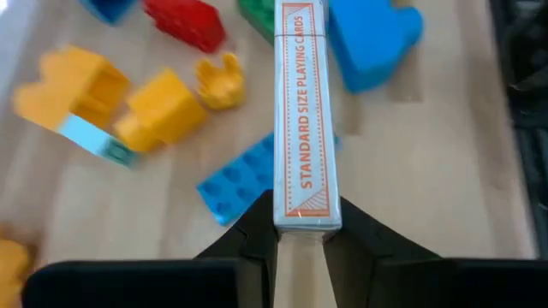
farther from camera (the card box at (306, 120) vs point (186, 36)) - point (186, 36)
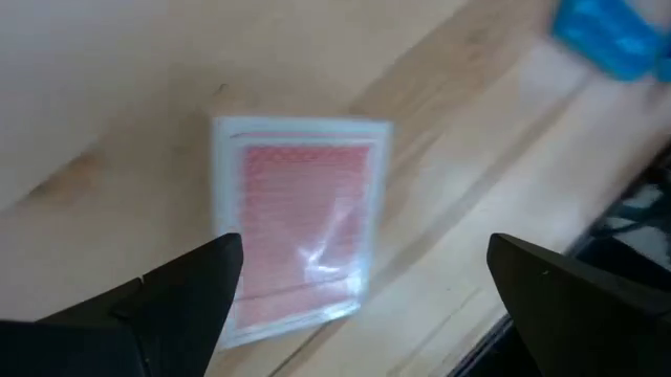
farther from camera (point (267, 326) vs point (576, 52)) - point (576, 52)
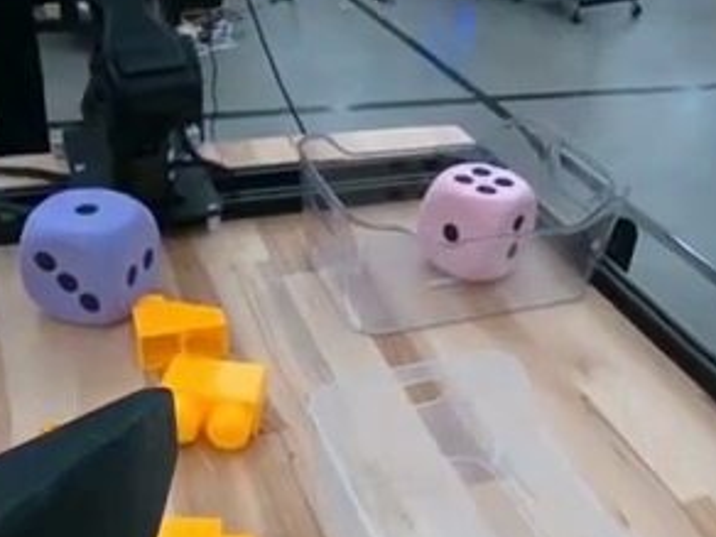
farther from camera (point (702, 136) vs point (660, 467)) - point (702, 136)
